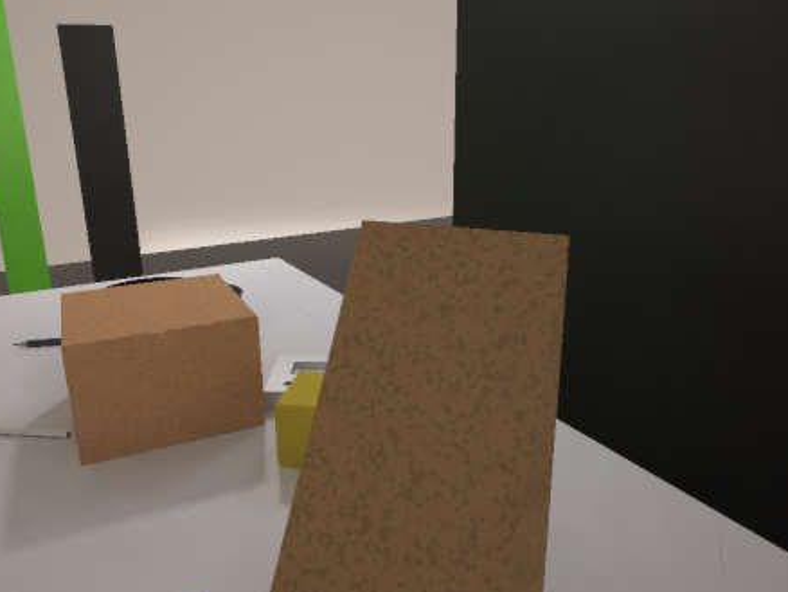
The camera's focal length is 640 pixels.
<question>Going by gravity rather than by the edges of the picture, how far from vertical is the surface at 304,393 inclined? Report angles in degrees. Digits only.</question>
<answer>90</answer>
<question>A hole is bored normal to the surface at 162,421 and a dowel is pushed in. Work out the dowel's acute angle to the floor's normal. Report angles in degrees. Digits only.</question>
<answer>90</answer>
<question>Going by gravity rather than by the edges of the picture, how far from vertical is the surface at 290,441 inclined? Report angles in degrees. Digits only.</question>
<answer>0</answer>
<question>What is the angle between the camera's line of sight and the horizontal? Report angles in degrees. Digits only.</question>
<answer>17</answer>
